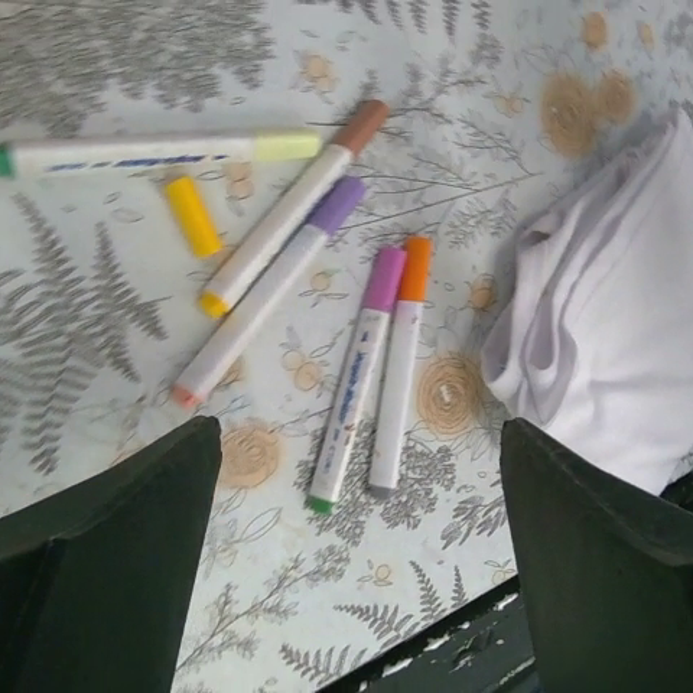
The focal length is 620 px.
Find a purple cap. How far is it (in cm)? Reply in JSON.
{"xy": [390, 260], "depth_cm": 28.4}
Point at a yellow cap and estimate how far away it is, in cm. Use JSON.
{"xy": [181, 194], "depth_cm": 23.7}
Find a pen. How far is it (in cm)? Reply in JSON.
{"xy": [360, 371], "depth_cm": 27.6}
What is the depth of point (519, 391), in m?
0.297
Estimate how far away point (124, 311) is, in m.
0.236
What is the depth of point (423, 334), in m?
0.303
